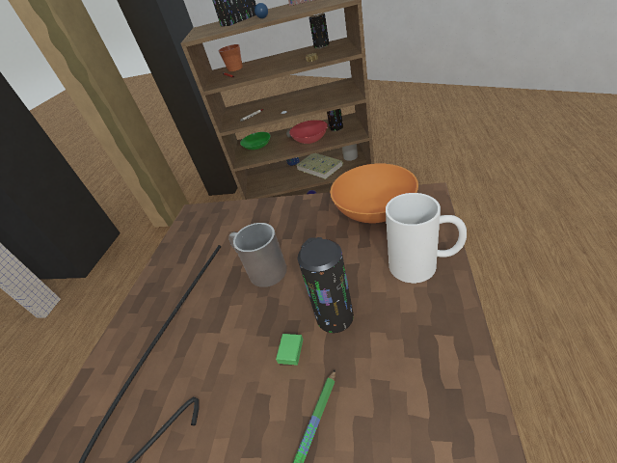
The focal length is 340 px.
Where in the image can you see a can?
[327,285]

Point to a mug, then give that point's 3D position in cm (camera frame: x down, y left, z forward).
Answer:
(262, 259), at (4.3, 6.9, 52.0)

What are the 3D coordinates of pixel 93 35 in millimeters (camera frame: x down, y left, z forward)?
(-801, 875, 1404)

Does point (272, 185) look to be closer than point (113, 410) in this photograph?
No

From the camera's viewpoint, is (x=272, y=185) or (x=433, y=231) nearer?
(x=433, y=231)

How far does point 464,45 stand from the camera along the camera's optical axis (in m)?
2.40

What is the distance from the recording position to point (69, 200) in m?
1.66

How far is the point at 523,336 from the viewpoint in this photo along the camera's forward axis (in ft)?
3.56

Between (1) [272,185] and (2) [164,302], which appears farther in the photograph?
(1) [272,185]

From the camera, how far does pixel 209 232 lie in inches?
27.45

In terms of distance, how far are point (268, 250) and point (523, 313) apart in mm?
1023

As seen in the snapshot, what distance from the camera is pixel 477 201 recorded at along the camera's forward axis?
1588 millimetres

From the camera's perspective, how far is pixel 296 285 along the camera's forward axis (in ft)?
1.80

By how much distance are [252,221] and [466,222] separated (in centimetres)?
113.5

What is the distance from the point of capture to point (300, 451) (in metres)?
0.36

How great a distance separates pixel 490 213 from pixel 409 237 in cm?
125.7

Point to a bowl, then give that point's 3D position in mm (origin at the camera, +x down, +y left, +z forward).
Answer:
[371, 190], at (-81, -125, 681)

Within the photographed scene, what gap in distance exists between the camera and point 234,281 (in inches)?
22.92

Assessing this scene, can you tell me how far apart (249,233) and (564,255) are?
50.07 inches

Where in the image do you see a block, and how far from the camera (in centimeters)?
(289, 349), 45.0 centimeters

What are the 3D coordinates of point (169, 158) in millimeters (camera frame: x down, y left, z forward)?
(-551, 1054, 2603)
